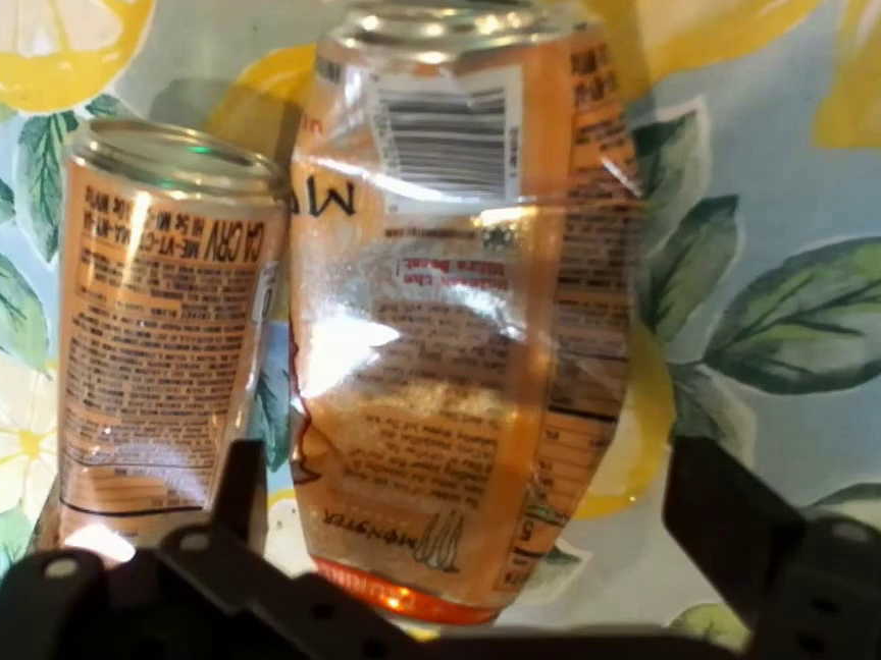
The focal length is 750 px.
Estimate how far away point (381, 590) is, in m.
0.187
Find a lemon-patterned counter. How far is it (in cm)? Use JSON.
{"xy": [826, 194], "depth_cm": 17.0}
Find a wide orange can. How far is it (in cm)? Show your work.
Location: (459, 336)
Opposite edges: (290, 312), (631, 312)
Size in the image = 631 − 290 = 341 px
Actual size ≈ 8.0 cm
Distance from the camera = focal length × actual size ÷ size in the image = 750 × 8.0 ÷ 341 = 17.6 cm
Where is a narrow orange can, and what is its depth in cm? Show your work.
Location: (153, 368)
Opposite edges: (59, 332), (260, 346)
Size in the image = √((260 − 59)² + (346 − 332)²) = 201 px
Actual size ≈ 4.9 cm
Distance from the camera = focal length × actual size ÷ size in the image = 750 × 4.9 ÷ 201 = 18.3 cm
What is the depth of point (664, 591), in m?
0.213
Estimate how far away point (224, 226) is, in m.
0.167
